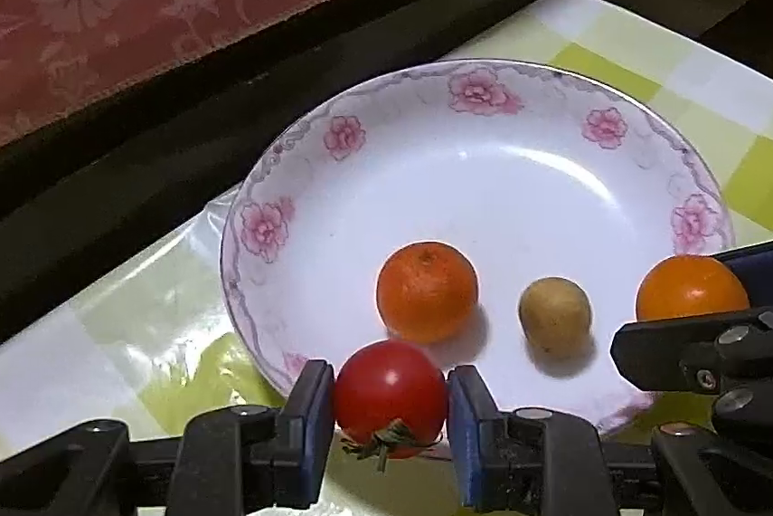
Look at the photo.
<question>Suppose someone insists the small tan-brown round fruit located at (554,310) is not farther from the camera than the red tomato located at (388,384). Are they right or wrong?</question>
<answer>wrong</answer>
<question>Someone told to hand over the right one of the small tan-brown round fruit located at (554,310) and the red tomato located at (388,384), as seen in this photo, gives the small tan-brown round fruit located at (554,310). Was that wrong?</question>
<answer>no</answer>
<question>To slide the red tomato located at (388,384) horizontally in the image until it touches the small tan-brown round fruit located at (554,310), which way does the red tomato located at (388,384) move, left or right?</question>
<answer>right</answer>
